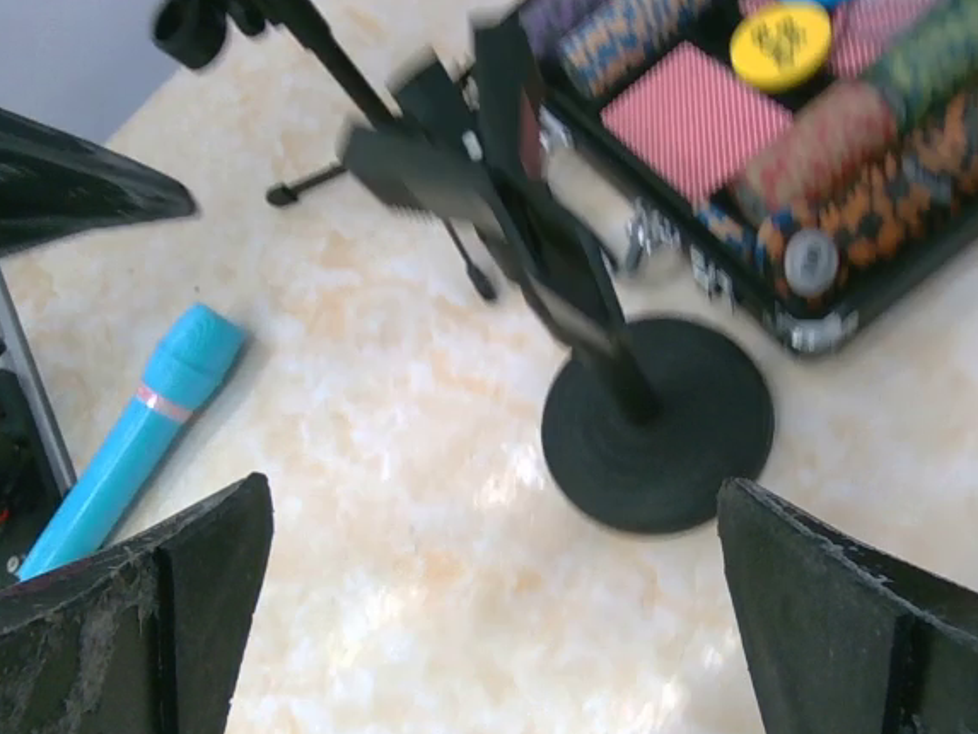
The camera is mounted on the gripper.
1. In which direction and by how much should the end effector translate sideways to align with the round-base stand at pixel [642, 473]? Roughly is fine.
Right: 6 centimeters.
2. On which side, left or right, of the fingers is the turquoise microphone?
Left.
3. What distance is the turquoise microphone from the camera at? Roughly is fine.
46 centimeters.
4. Along the approach direction, how far must the gripper still advance to reach the round-base stand? Roughly is fine.
11 centimeters.
